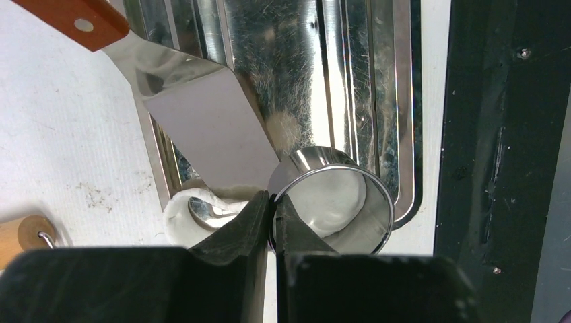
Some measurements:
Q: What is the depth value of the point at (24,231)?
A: Somewhere near 25.2cm.
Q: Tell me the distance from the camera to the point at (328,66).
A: Close to 27.0cm.
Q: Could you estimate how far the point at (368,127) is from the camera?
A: About 28.7cm from the camera.
